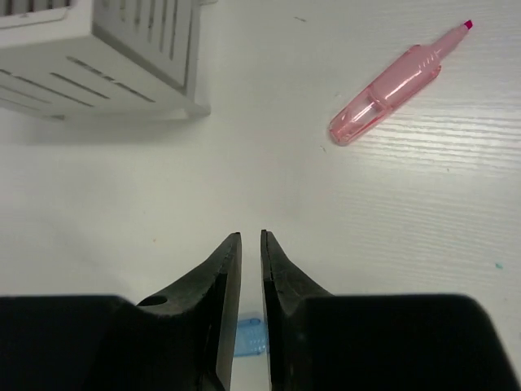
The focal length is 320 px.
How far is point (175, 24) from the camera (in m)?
0.240
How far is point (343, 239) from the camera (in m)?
0.240
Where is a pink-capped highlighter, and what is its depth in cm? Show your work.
Location: (417, 68)
Opposite edges: (390, 66), (414, 95)
Size in pixels = √((414 - 390)² + (95 - 66)²) = 38 px
Actual size ≈ 2.6 cm
Distance = focal length · actual size / size in pixels = 320 · 2.6 / 38 = 21.9 cm
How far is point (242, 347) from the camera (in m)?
0.246
